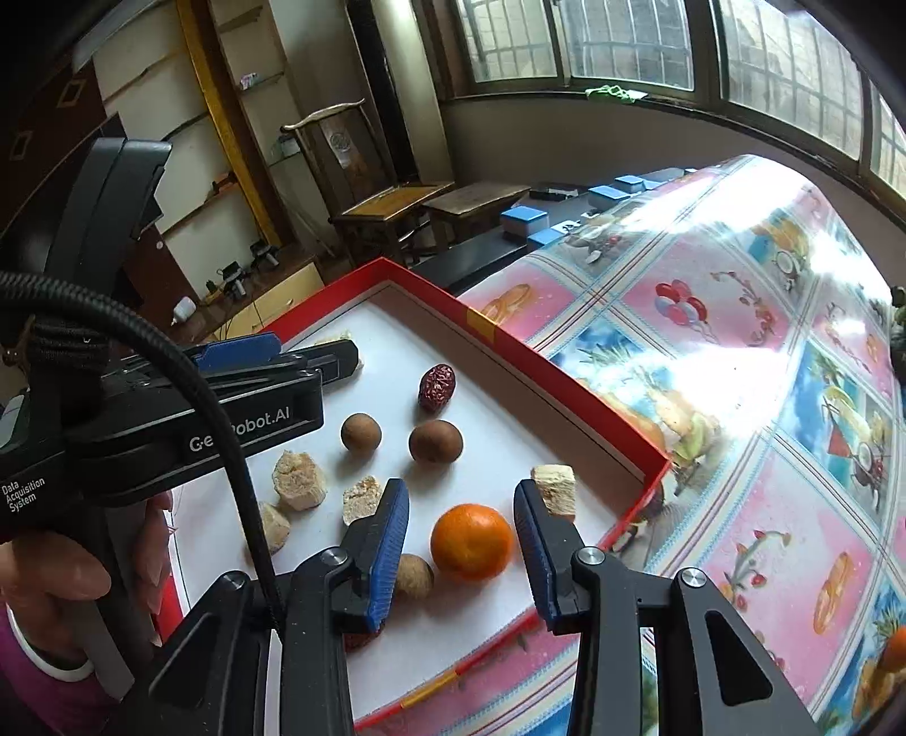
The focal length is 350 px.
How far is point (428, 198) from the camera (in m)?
1.237
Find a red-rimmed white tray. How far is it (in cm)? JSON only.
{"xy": [520, 415], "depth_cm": 18.8}
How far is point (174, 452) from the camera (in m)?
0.066
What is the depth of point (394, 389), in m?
0.213
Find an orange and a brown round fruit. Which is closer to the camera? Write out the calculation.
Orange: pixel (473, 540), depth: about 12.4 cm
Brown round fruit: pixel (435, 440), depth: about 16.3 cm
Comparison: 12.4 < 16.3
Answer: orange
